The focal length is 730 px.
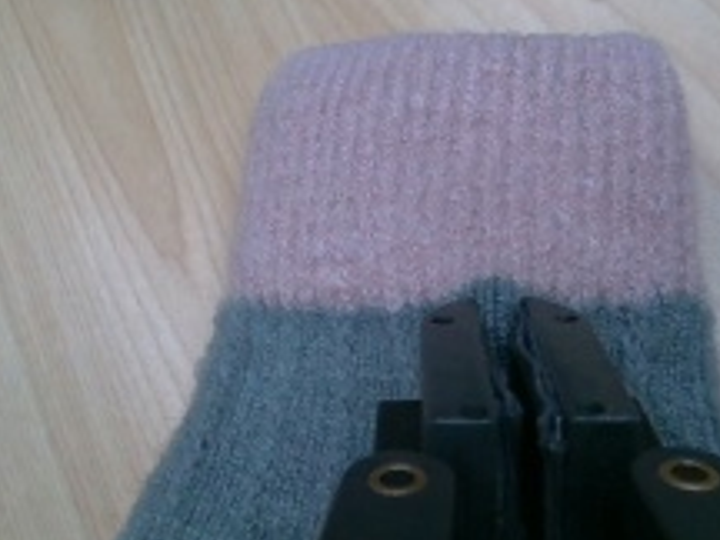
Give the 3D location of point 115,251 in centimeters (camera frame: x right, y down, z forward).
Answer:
(-5.3, -0.4, 16.6)

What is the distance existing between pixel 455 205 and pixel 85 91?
0.353ft

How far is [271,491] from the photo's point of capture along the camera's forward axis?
9.9 cm

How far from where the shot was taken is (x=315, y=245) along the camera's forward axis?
0.12 meters

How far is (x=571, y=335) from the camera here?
0.09 metres

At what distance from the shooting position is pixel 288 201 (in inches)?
4.99

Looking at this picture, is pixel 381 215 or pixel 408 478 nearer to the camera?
pixel 408 478

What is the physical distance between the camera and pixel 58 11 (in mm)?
194

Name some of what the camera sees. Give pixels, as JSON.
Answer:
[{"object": "pink band", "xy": [461, 178]}]

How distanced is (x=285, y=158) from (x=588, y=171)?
0.05 meters

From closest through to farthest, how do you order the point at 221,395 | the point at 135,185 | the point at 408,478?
the point at 408,478
the point at 221,395
the point at 135,185

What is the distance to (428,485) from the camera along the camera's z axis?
67mm

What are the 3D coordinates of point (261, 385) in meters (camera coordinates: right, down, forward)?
(-0.014, 0.017, 0.110)

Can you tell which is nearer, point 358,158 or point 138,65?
point 358,158

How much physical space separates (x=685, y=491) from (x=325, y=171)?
8.3 centimetres

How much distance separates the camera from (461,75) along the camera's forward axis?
131 mm

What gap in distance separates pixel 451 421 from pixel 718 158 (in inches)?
4.25

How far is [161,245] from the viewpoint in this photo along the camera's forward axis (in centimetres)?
16.4
